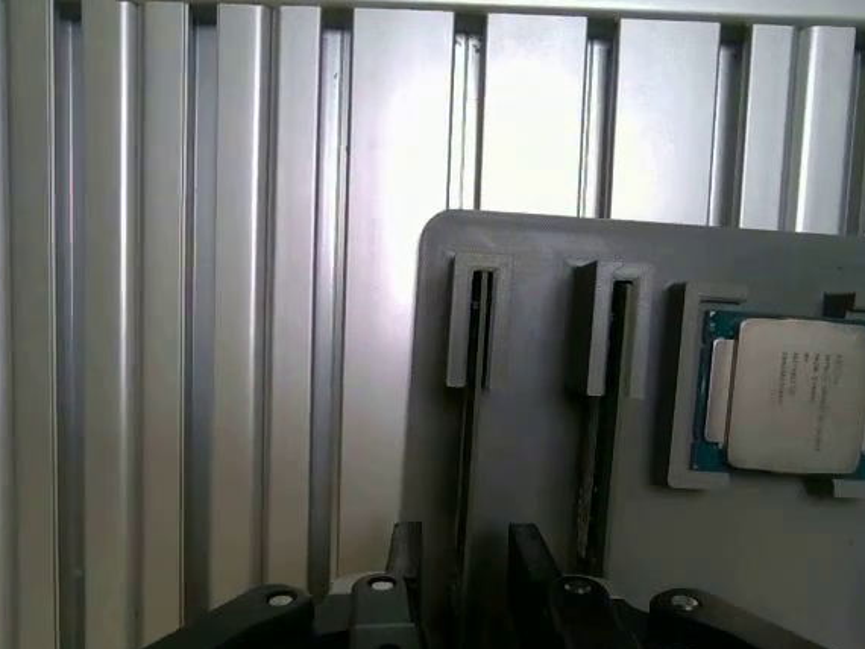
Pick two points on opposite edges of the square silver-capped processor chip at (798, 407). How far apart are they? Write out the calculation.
Real span ≈ 4.2 cm
Edges: (792, 472), (807, 321)
Apparent span = sqrt((807 - 792)^2 + (472 - 321)^2) = 152 px
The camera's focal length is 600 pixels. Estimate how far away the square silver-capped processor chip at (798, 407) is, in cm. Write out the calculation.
Distance = focal length * real span / apparent span = 600 * 4.2 / 152 = 16.6 cm
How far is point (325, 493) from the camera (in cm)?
18.8
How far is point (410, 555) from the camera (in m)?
0.129
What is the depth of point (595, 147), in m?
0.181
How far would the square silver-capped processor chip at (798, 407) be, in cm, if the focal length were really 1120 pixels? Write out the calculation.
Distance = focal length * real span / apparent span = 1120 * 4.2 / 152 = 30.9 cm
